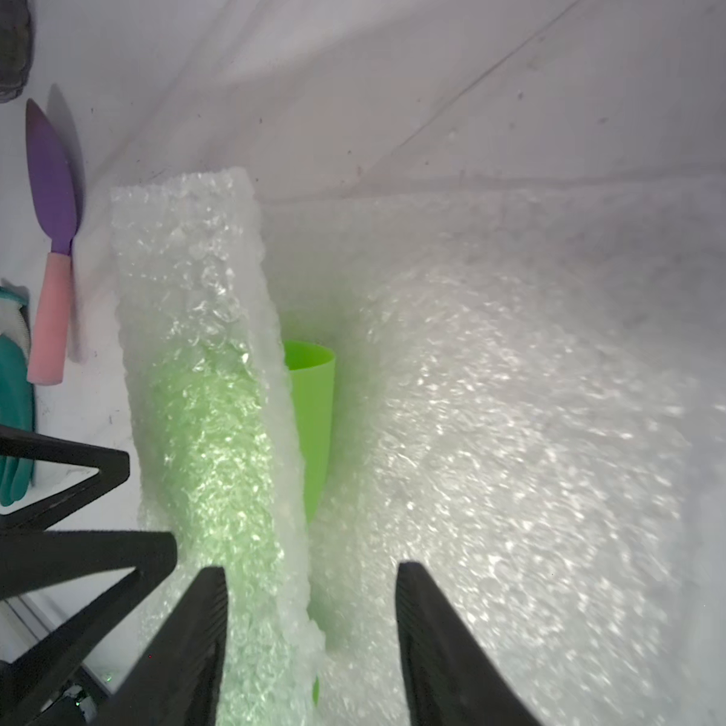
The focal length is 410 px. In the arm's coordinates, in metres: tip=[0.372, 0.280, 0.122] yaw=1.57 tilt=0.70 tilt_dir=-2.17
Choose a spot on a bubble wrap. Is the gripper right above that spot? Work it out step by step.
Bubble wrap: at (509, 472)
Spot straight below the gripper: (444, 460)
Error right in the image: about 0.026 m
Error up in the image: about 0.000 m
Image right, in the arm's axes = (cos(yaw), sin(yaw)) = (cos(1.57), sin(1.57)) = (0.001, 1.000)
Image up, in the arm's axes = (-sin(yaw), cos(yaw)) = (-1.000, 0.001)
Move = error right * image right + error up * image up = 0.026 * (0.001, 1.000) + 0.000 * (-1.000, 0.001) = (0.000, 0.026) m
Target = tip + move = (0.372, 0.280) + (0.000, 0.026) = (0.372, 0.306) m
Length of the move = sqrt(0.000^2 + 0.026^2) = 0.026 m
Lined up (within 0.02 m)? 0.026 >= 0.02, so no
